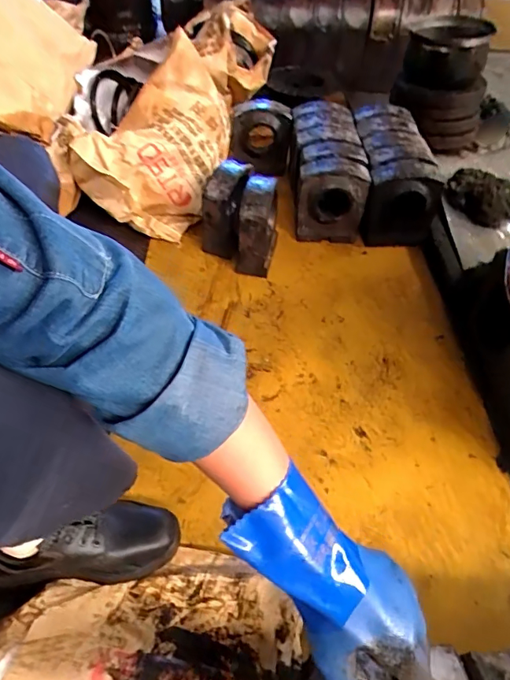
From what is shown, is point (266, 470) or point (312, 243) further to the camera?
point (312, 243)

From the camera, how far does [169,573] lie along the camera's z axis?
60.2cm

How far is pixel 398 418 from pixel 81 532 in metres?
0.527

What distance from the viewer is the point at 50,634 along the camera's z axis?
1.753 feet

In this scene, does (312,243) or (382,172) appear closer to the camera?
(382,172)

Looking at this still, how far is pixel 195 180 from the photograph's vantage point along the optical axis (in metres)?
1.096

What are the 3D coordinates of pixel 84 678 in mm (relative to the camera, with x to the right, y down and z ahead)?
(-194, 386, 507)

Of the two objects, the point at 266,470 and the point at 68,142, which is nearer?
the point at 266,470

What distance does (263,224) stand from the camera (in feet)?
3.122

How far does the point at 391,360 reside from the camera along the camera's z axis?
86.8 centimetres

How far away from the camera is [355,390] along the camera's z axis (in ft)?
2.728

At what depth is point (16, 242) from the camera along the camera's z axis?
0.238m

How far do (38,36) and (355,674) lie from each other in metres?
1.356

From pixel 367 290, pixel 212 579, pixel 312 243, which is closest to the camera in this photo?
pixel 212 579

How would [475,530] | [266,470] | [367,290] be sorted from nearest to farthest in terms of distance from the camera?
[266,470], [475,530], [367,290]

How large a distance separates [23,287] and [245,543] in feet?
0.742

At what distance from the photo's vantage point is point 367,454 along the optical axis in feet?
2.445

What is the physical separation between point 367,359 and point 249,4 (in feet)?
5.449

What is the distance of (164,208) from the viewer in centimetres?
110.1

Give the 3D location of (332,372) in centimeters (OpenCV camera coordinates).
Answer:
(14.4, 6.1, 85.3)

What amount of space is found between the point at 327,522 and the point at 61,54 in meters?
1.274

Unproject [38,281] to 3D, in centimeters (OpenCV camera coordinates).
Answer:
(-11.7, -3.1, 24.7)

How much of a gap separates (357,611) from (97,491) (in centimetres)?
29.8
